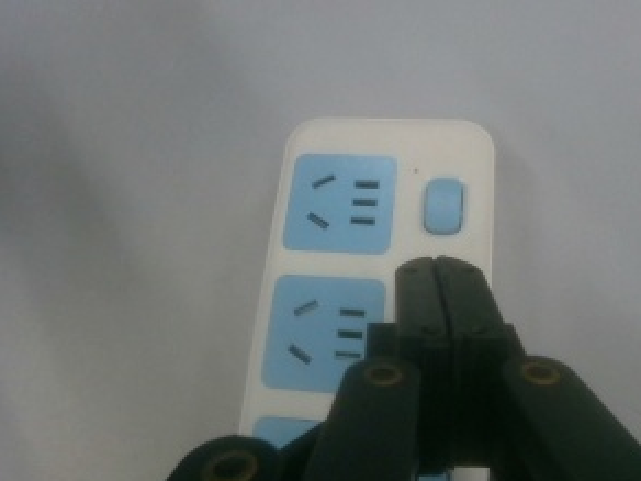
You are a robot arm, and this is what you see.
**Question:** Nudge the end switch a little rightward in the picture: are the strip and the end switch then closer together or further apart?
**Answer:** further apart

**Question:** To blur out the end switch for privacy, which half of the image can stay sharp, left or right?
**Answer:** left

